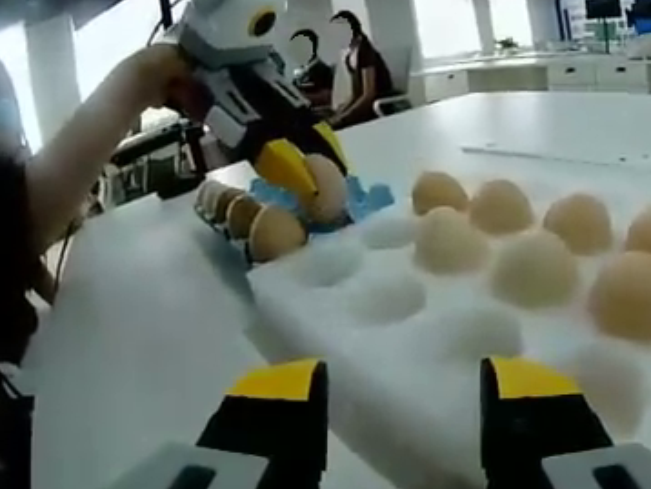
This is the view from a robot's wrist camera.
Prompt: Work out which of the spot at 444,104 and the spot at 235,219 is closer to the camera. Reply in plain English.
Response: It's the spot at 235,219.

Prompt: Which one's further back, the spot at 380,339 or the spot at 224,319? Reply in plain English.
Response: The spot at 224,319 is the farther one.

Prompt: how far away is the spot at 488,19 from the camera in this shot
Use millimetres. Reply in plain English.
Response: Roughly 4794 mm from the viewpoint.

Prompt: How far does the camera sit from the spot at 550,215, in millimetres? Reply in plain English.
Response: 184 mm or so.

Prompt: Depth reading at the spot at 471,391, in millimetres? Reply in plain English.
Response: It's roughly 123 mm from the lens.

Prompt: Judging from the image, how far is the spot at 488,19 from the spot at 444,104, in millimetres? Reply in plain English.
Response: Looks like 5315 mm.

